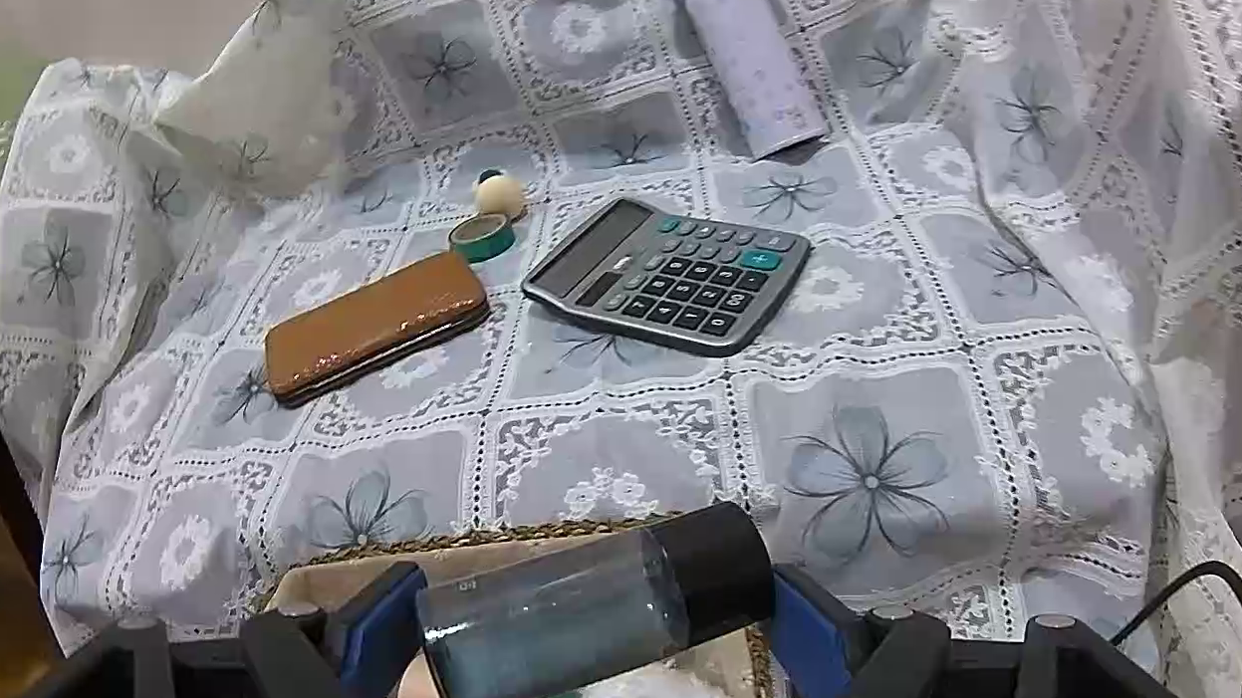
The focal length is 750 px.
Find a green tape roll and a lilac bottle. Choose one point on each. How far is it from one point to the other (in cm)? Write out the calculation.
Green tape roll: pixel (477, 239), depth ≈ 52.5 cm
Lilac bottle: pixel (731, 14), depth ≈ 50.8 cm
Gap in the image plane ≈ 25.7 cm
Depth gap = 52.5 - 50.8 = 1.7 cm
Distance = √(gap in the image plane² + depth gap²) = √(25.7² + 1.7²) = 25.8 cm
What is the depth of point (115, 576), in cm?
37.3
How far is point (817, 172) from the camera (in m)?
0.510
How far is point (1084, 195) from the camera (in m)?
0.361
